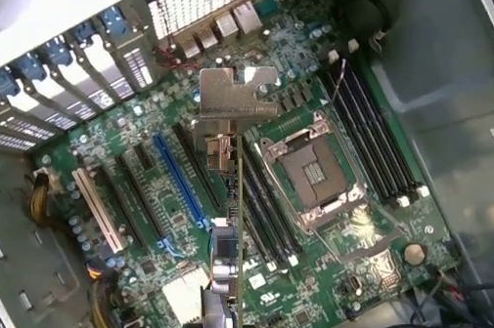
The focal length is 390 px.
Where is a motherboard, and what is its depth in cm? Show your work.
Pixel: (344, 226)
Edges: (106, 265), (394, 116)
Apparent size = √((394 - 106)² + (265 - 116)²) = 324 px
Physical size ≈ 30.4 cm
Depth = focal length × physical size / apparent size = 390 × 30.4 / 324 = 36.6 cm
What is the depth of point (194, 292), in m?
0.37
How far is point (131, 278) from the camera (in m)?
0.37
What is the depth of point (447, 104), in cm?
28.9
